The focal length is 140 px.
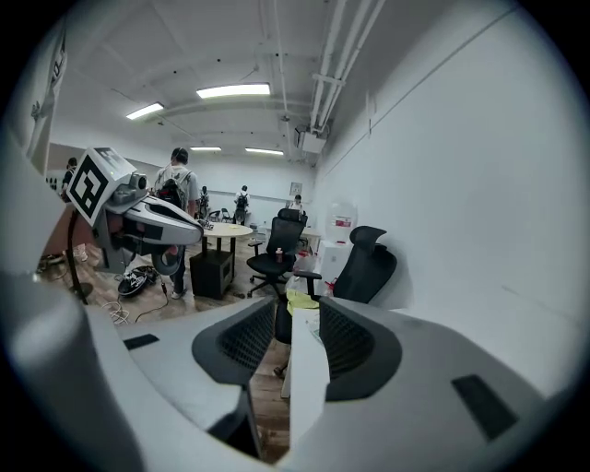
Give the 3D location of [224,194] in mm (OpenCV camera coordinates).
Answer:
(-3022, -1525, 5295)

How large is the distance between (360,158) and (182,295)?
272.3 cm

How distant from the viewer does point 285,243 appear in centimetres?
197.4

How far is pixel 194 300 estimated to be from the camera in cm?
133.6

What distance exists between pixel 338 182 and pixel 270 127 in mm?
2890

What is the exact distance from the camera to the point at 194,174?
1.22m

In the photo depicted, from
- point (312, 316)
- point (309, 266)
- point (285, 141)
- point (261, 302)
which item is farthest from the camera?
point (285, 141)

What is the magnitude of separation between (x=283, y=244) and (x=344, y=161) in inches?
64.73

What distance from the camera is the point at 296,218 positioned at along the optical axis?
2013mm

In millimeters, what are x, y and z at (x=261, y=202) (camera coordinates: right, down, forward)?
(-1461, -1192, 5479)

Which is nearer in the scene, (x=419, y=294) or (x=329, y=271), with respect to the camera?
(x=419, y=294)

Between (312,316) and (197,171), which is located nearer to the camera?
(312,316)

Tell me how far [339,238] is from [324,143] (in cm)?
272.9

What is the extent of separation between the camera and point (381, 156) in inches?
40.72

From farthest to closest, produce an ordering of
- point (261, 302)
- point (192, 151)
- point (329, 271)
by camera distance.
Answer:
point (192, 151)
point (329, 271)
point (261, 302)

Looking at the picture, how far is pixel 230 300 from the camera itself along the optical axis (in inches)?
59.71

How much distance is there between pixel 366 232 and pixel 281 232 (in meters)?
1.33

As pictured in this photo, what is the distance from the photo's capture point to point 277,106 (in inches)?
98.56

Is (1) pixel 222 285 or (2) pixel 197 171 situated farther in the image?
(2) pixel 197 171

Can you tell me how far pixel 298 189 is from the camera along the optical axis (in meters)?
5.42

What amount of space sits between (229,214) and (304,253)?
453.5 centimetres

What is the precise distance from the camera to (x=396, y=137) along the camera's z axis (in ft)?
2.63

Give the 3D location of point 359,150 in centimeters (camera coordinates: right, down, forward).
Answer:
(76.7, -101.1, 151.5)
